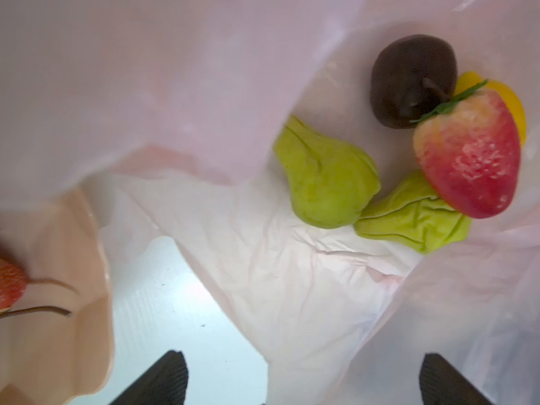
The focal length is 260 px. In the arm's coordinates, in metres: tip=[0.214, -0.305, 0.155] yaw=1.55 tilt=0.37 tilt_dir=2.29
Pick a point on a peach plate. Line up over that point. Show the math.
Peach plate: pixel (7, 371)
Going straight down, the gripper lands at: (259, 245)
Error right in the picture ≈ -0.178 m
Error up in the picture ≈ -0.067 m
Picture right, in the arm's axes = (cos(yaw), sin(yaw)) = (cos(1.55), sin(1.55)) = (0.021, 1.000)
Picture up, in the arm's axes = (-sin(yaw), cos(yaw)) = (-1.000, 0.021)
Move = error right × picture right + error up × picture up = -0.178 × (0.021, 1.000) + (-0.067) × (-1.000, 0.021) = (0.063, -0.179) m
New position = tip + move = (0.214, -0.305) + (0.063, -0.179) = (0.277, -0.484) m
Distance to move = √(0.063² + (-0.179)²) = 0.190 m
Lined up already (within 0.02 m)? 0.190 ≥ 0.02, so no
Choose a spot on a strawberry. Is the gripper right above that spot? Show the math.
Strawberry: pixel (466, 144)
Going straight down, the gripper lands at: (259, 245)
Error right in the picture ≈ 0.112 m
Error up in the picture ≈ 0.075 m
Picture right, in the arm's axes = (cos(yaw), sin(yaw)) = (cos(1.55), sin(1.55)) = (0.021, 1.000)
Picture up, in the arm's axes = (-sin(yaw), cos(yaw)) = (-1.000, 0.021)
Move = error right × picture right + error up × picture up = 0.112 × (0.021, 1.000) + 0.075 × (-1.000, 0.021) = (-0.073, 0.114) m
New position = tip + move = (0.214, -0.305) + (-0.073, 0.114) = (0.141, -0.191) m
Distance to move = √((-0.073)² + 0.114²) = 0.135 m
Lined up (within 0.02 m)? 0.135 ≥ 0.02, so no
